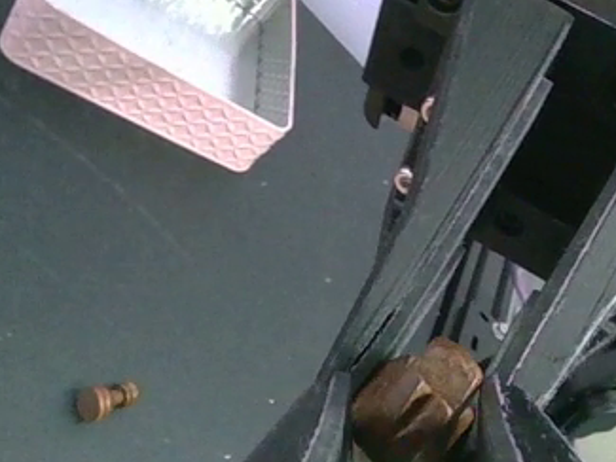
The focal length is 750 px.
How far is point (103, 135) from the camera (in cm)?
43.7
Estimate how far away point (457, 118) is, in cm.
12.0
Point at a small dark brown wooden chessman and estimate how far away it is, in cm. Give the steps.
Position in the image: (99, 400)
Edges: (76, 409), (137, 389)
Apparent span = sqrt((137 - 76)^2 + (409 - 389)^2) = 64 px
True span: about 2.8 cm
Distance from the camera = focal length * true span / apparent span = 750 * 2.8 / 64 = 32.8 cm
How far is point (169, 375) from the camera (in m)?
0.382
